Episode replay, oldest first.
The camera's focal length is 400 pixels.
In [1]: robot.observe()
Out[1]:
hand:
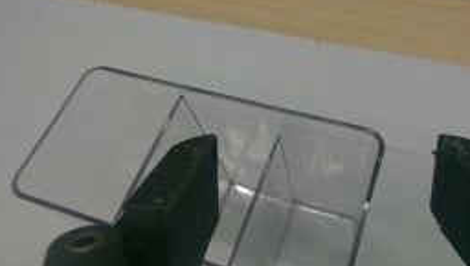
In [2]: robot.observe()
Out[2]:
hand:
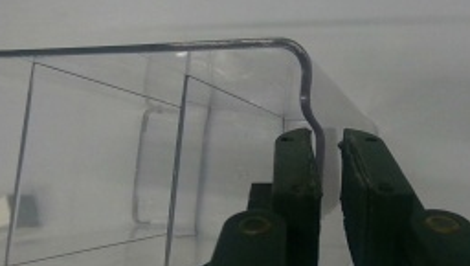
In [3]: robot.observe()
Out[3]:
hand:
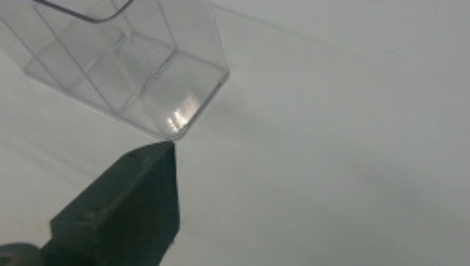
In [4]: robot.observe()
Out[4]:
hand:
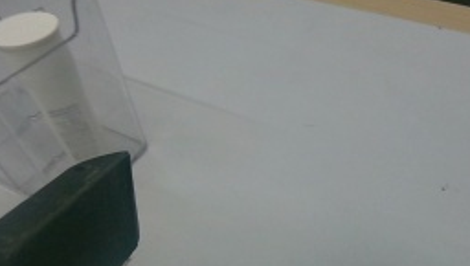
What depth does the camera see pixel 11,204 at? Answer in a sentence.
The distance between the lens and pixel 11,204 is 9.1 inches.
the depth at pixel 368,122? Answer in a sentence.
From the viewpoint of this photo, pixel 368,122 is 9.8 inches away.
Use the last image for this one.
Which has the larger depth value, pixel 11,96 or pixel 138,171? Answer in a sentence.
Between pixel 11,96 and pixel 138,171, the one lying at greater depth is pixel 138,171.
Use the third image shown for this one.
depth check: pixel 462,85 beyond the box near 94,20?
Yes.
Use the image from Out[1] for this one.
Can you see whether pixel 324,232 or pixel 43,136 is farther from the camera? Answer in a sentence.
Of pixel 324,232 and pixel 43,136, the camera is farther from pixel 43,136.
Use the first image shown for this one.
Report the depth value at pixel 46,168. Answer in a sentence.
From the lens, pixel 46,168 is about 11.3 inches away.
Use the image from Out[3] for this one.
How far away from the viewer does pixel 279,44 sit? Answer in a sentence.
From where the picture was taken, pixel 279,44 is about 10.0 inches away.
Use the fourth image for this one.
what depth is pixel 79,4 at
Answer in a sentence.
The z-distance from the camera to pixel 79,4 is 7.0 inches.
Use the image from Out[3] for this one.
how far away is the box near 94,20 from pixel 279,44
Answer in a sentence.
The distance separating pixel 279,44 and the box near 94,20 is roughly 5.1 inches.
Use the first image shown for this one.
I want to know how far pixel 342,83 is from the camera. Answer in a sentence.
Pixel 342,83 is at a depth of 10.6 inches.
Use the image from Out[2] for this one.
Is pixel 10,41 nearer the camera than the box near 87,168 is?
No.
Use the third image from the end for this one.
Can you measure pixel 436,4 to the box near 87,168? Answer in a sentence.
Between pixel 436,4 and the box near 87,168, the distance is 7.8 inches.
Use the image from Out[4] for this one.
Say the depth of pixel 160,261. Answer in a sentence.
Pixel 160,261 lies at roughly 7.7 inches from the camera.
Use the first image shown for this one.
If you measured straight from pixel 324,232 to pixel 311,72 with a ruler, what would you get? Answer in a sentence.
The 3D distance between pixel 324,232 and pixel 311,72 comes to 4.5 inches.
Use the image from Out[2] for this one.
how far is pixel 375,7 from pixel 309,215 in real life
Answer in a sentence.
The distance separating pixel 309,215 and pixel 375,7 is roughly 5.1 inches.
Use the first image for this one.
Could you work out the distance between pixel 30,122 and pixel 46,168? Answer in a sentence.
distance from pixel 30,122 to pixel 46,168 is roughly 1.7 inches
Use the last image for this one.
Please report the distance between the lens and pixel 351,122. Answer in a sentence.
Pixel 351,122 lies at roughly 9.9 inches from the camera.
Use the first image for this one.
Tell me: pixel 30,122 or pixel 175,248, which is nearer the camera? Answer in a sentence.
In the comparison between pixel 30,122 and pixel 175,248, the closer to the camera is pixel 175,248.
